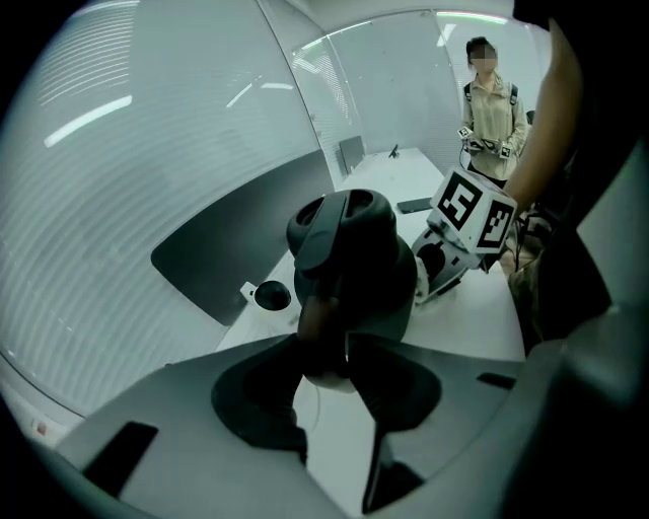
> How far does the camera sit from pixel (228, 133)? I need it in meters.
0.319 m
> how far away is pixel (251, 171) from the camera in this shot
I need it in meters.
0.413 m
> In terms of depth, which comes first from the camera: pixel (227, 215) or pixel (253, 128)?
pixel (227, 215)
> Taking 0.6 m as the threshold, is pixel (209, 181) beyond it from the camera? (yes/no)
no
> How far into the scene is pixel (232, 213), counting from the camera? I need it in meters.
0.333 m
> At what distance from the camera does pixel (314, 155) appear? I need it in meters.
0.637 m
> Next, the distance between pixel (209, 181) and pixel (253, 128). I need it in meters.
0.253 m
